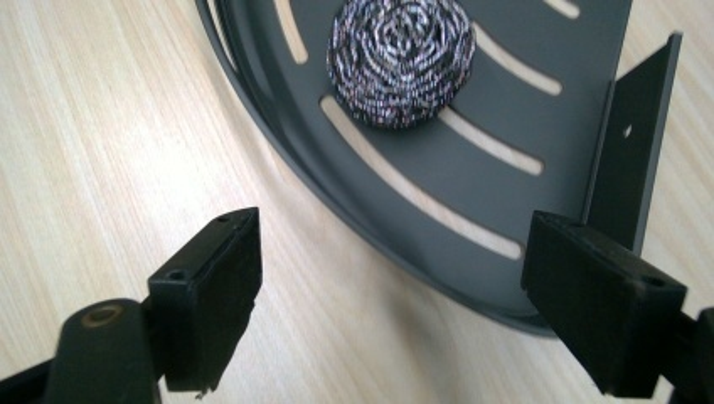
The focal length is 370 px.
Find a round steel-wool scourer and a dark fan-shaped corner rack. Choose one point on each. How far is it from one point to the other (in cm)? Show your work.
Round steel-wool scourer: pixel (403, 41), depth ~ 14.1 cm
Dark fan-shaped corner rack: pixel (581, 123), depth ~ 17.3 cm
Gap across the image ~ 9.2 cm
Depth gap = 17.3 - 14.1 = 3.2 cm
Distance = sqrt(gap across the image**2 + depth gap**2) = sqrt(9.2**2 + 3.2**2) = 9.7 cm
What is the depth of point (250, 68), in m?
0.18
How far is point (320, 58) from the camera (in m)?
0.18
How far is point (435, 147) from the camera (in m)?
0.17
